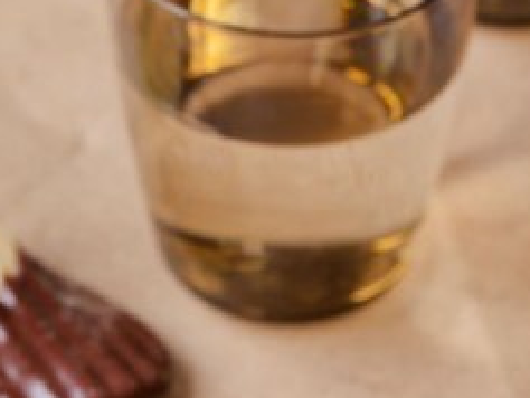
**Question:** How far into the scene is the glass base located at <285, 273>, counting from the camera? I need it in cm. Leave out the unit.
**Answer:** 76.7

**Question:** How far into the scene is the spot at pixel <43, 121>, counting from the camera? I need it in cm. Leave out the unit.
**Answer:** 81.0

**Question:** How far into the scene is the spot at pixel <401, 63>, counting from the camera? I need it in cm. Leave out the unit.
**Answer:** 75.0

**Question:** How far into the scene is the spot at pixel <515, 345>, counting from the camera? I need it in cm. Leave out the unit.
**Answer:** 77.5

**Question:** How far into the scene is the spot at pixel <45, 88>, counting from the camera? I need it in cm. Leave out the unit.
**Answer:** 81.6

